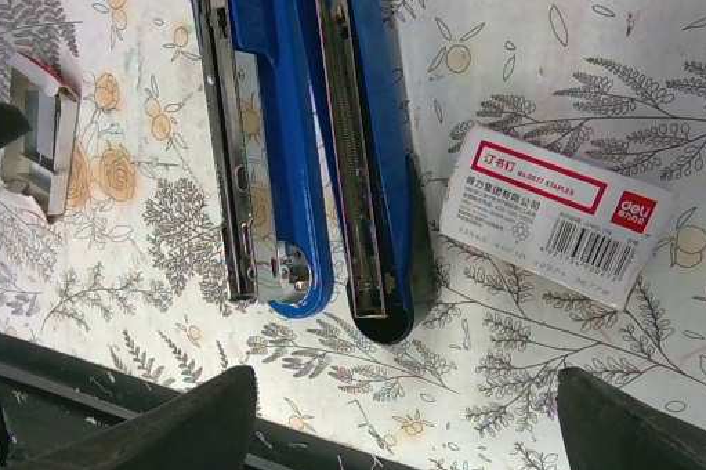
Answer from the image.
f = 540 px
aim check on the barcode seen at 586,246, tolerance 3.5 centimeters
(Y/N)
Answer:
N
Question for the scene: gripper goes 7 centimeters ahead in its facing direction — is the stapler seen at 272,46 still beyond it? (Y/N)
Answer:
Y
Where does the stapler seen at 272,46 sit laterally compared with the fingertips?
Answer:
5.2 centimeters to the left, approximately.
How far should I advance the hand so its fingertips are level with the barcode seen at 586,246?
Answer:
Around 4.2 centimeters forward.
